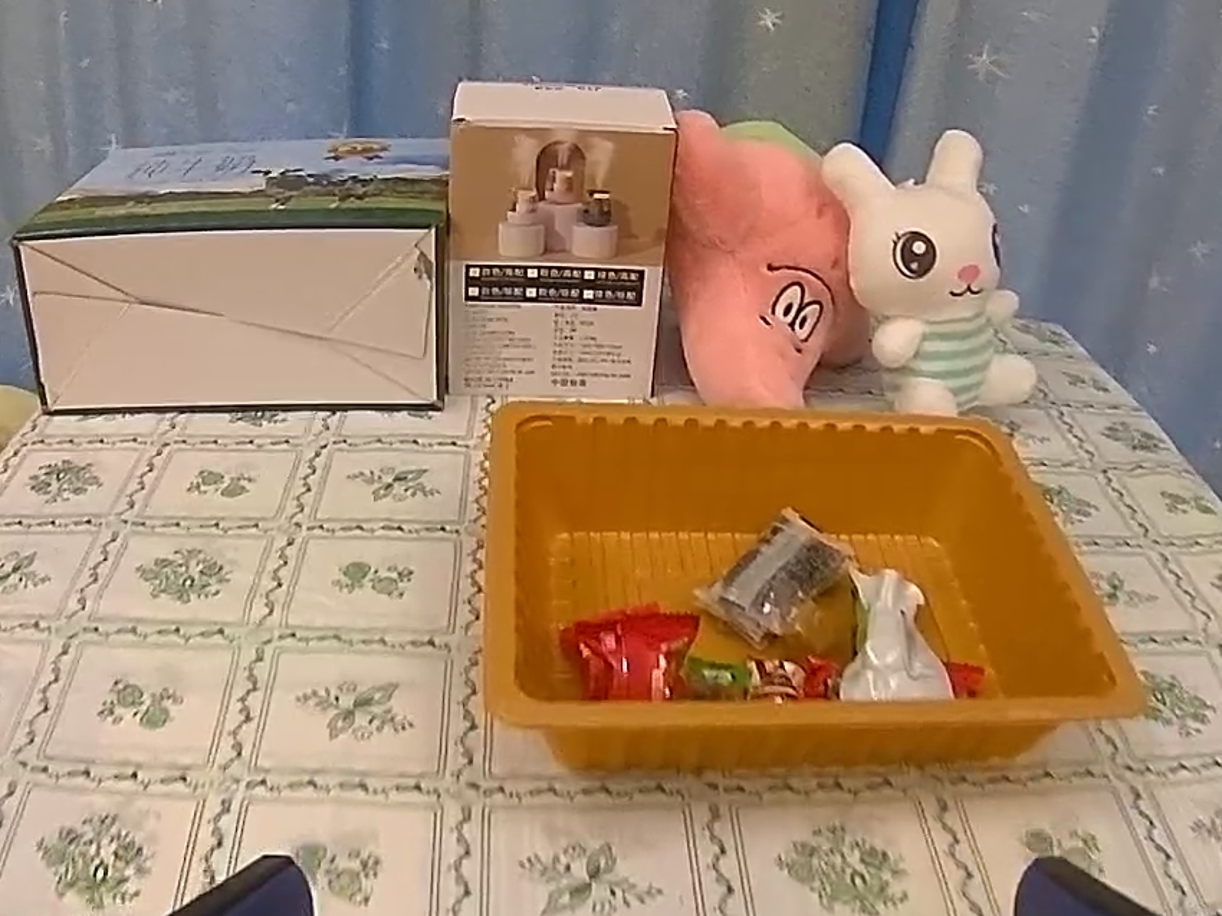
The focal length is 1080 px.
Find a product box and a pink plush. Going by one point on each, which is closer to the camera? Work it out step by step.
Product box: at (561, 173), depth: about 58.6 cm
Pink plush: at (761, 284), depth: about 65.1 cm
Comparison: 58.6 < 65.1
Answer: product box
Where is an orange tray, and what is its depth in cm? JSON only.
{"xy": [617, 504], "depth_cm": 55.2}
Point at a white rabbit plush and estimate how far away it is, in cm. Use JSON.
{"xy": [920, 250], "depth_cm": 61.9}
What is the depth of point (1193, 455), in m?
0.985
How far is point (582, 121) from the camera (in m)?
0.576
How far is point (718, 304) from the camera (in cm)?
65.5
